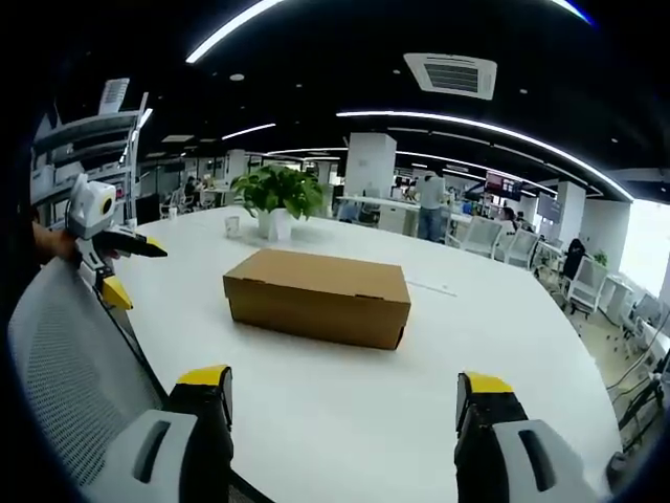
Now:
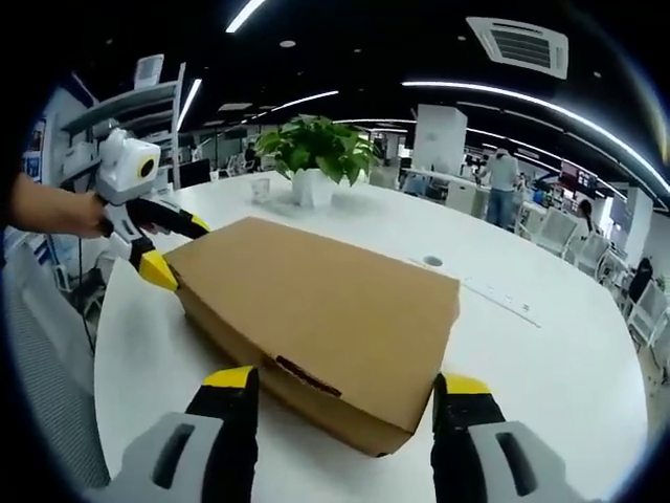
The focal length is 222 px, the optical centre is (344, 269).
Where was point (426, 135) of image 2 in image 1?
[358, 162]
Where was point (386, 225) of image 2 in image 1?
[338, 249]
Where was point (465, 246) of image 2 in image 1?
[398, 257]
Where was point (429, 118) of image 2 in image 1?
[361, 145]
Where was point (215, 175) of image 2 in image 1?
[173, 211]
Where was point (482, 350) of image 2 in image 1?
[417, 310]
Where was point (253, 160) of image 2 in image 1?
[193, 196]
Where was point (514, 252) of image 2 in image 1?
[437, 256]
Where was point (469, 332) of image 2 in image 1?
hidden
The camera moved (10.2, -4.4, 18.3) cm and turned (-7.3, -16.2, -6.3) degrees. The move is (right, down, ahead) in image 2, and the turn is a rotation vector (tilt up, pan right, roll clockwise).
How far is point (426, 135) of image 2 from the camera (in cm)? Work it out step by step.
Match in image 1: (358, 162)
Lens distortion: too large to triangulate
Depth ≈ 423.9 cm
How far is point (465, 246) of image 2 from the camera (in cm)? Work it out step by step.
Match in image 1: (398, 257)
Lens distortion: too large to triangulate
Depth ≈ 50.9 cm
